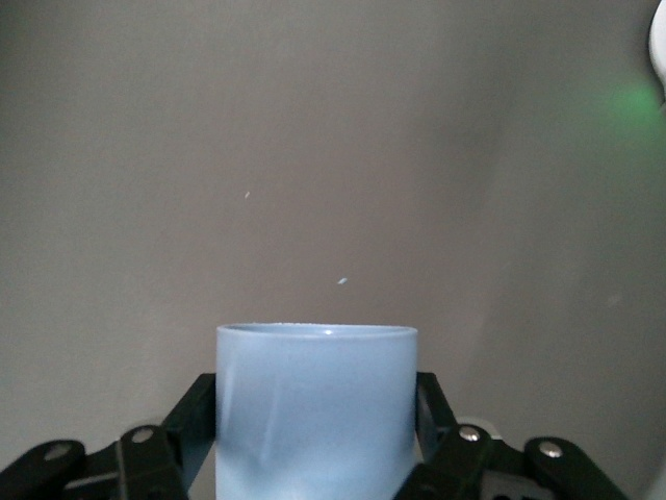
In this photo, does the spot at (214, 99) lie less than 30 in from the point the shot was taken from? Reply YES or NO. YES.
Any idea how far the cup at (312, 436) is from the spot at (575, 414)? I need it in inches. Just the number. 23.7
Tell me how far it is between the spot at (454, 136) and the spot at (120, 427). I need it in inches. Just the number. 22.1
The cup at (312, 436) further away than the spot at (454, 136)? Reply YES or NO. NO.
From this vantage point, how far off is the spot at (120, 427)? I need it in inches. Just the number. 20.1
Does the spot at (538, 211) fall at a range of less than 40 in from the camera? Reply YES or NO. YES.
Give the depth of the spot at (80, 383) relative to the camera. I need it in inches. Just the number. 19.6
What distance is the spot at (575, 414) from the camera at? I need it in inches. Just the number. 22.4
